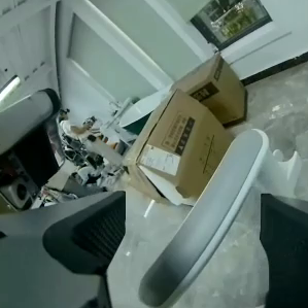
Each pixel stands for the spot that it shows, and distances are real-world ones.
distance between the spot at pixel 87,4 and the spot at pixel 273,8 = 2335mm
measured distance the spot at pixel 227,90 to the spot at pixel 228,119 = 243mm
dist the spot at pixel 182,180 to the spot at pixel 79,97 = 4278mm
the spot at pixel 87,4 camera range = 1558mm
